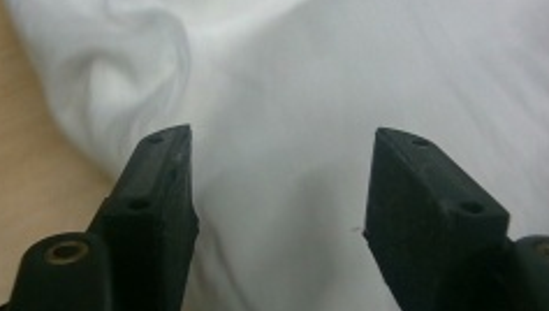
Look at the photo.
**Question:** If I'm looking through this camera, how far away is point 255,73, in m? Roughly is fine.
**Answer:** approximately 0.18 metres

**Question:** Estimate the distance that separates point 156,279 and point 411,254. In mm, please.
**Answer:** approximately 43 millimetres

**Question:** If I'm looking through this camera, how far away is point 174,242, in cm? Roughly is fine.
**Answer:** approximately 9 centimetres

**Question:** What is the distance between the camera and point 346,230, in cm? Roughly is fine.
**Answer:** approximately 16 centimetres

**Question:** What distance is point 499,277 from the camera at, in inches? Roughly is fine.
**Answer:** approximately 3 inches

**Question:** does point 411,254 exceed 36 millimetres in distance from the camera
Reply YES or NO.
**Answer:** YES

